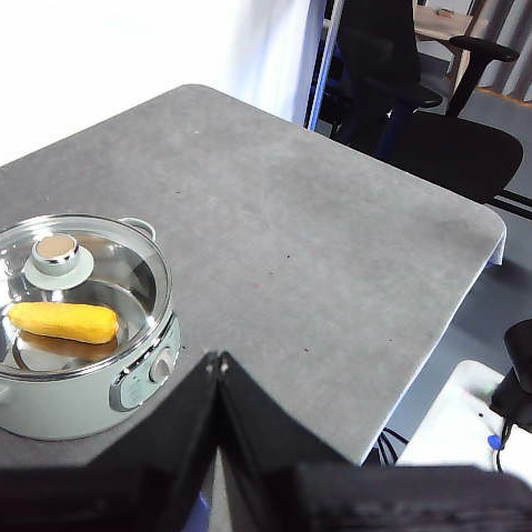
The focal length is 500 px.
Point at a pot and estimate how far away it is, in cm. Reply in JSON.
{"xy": [66, 383], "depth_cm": 47.5}
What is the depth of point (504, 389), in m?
0.608
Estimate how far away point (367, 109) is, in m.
1.743
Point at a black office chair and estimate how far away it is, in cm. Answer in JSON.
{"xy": [442, 123], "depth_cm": 185.1}
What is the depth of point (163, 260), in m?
0.585
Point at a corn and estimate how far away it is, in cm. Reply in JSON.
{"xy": [62, 322], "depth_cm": 59.3}
